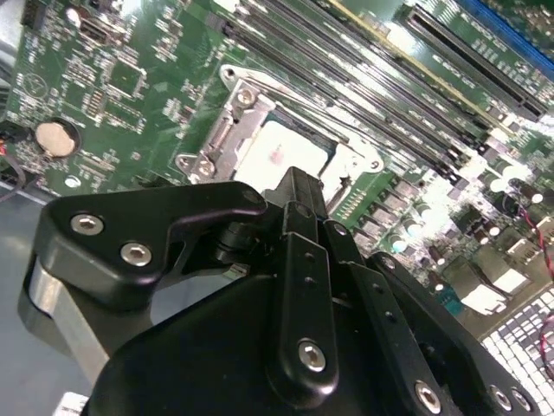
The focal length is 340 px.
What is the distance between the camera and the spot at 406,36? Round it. 0.17 meters
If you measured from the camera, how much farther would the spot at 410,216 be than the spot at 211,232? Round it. 0.11 meters
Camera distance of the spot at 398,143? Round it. 0.19 meters
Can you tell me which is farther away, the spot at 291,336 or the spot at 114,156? the spot at 114,156
